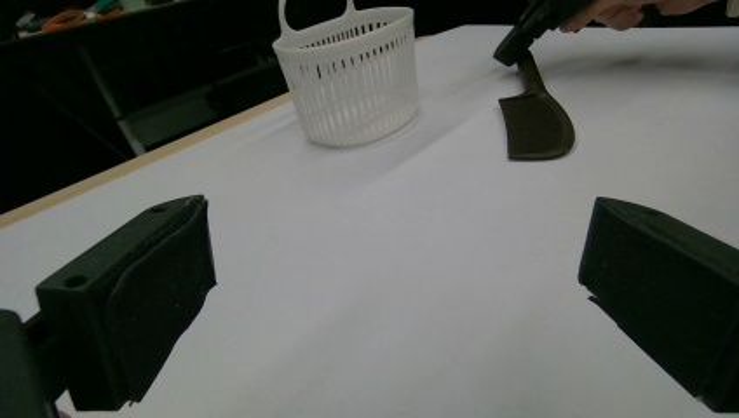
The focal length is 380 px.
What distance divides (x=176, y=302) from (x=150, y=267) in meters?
0.011

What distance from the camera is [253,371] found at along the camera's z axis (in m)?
0.183

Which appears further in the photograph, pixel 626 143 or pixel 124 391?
pixel 626 143

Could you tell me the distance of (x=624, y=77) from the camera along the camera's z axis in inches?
15.32

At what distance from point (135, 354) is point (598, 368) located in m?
0.171

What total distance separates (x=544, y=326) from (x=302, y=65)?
26.1 cm

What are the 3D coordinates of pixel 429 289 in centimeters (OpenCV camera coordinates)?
(3.3, 4.4, 20.6)

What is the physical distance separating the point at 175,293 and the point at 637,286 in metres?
0.093

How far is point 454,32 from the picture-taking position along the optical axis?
0.663m

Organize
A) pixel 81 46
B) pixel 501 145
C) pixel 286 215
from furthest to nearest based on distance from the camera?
pixel 81 46 > pixel 501 145 > pixel 286 215

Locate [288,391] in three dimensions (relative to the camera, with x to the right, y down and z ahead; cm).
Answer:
(-3.7, 8.3, 17.2)

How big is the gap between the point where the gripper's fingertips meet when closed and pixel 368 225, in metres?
0.149

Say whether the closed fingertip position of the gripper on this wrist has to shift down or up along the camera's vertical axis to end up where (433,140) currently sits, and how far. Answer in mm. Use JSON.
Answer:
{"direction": "up", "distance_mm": 65}

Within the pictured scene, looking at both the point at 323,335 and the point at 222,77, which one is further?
the point at 222,77

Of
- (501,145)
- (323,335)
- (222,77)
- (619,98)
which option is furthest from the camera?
(222,77)

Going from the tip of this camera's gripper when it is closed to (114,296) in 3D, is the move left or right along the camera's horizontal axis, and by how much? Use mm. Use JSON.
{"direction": "left", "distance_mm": 49}

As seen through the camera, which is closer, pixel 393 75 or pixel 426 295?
pixel 426 295

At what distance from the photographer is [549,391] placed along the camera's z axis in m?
0.153

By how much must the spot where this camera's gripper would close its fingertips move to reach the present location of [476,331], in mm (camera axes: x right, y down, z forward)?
(41, 57, 70)

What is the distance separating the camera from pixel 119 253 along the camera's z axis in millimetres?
63

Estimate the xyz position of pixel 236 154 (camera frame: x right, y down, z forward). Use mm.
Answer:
(-137, -57, 389)

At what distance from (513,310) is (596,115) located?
23.7cm

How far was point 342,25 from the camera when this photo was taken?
1.253 feet

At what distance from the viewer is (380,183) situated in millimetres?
300

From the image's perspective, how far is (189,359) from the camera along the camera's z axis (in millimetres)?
194

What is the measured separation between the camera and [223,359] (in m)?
0.191

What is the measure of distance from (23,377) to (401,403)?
140mm
